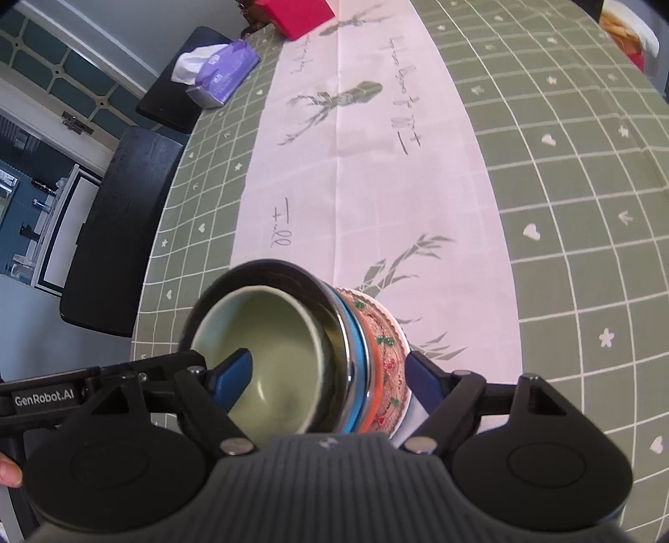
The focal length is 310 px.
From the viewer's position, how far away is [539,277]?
20.3 cm

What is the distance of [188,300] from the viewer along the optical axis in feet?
1.270

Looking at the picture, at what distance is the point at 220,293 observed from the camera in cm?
19.0

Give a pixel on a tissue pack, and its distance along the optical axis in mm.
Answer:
[222, 72], 515 mm

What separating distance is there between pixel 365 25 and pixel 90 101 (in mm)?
1592

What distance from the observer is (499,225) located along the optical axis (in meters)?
0.231

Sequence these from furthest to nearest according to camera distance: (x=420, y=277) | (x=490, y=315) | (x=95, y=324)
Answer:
(x=95, y=324), (x=420, y=277), (x=490, y=315)

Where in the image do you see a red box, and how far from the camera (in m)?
(300, 17), 0.489 m

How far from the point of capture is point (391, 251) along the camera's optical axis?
27.2cm

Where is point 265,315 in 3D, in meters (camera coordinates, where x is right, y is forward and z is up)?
(-0.039, 0.187, -0.021)

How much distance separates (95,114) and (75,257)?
149.5 cm

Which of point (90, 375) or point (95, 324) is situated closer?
point (90, 375)

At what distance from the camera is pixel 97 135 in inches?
53.91

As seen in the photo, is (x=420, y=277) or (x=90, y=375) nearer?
(x=90, y=375)

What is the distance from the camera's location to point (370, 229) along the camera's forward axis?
0.289 m

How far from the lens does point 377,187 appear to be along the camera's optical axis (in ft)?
0.987

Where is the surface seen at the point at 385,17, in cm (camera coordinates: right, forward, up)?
(10.3, 42.0, 49.0)

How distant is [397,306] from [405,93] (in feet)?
0.869

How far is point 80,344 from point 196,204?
1541mm
